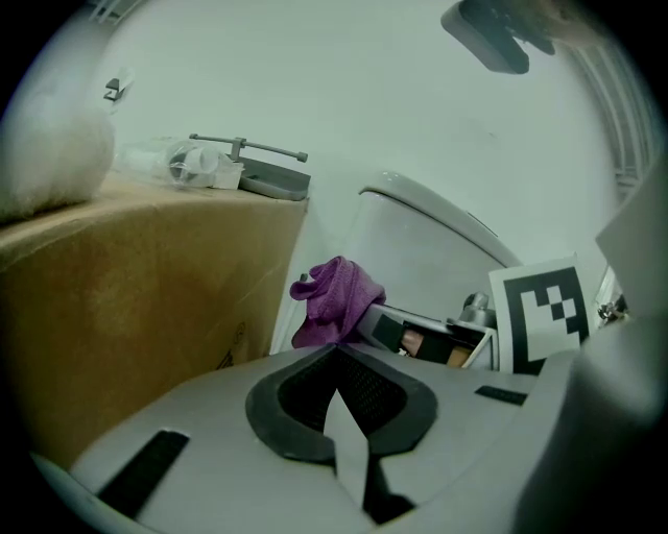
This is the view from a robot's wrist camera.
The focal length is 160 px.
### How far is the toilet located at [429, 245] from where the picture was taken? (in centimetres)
About 16.2 centimetres.

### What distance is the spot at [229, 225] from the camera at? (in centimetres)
10.4 centimetres, roughly.

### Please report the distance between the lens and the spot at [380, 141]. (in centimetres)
I'd estimate 29.5 centimetres.

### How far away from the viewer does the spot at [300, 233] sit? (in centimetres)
Depth: 37.9 centimetres.

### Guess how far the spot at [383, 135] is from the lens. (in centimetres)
It's 29.0 centimetres away.

